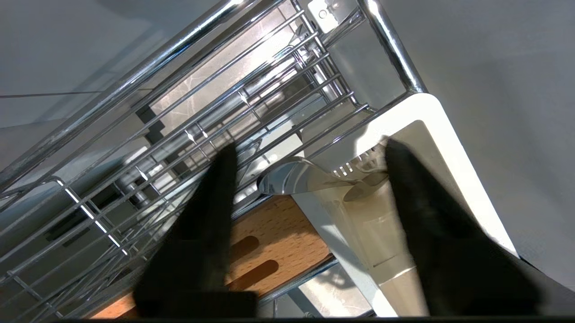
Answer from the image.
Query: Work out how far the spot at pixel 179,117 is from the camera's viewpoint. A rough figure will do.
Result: ~72 cm
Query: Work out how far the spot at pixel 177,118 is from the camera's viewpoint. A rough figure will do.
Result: ~72 cm
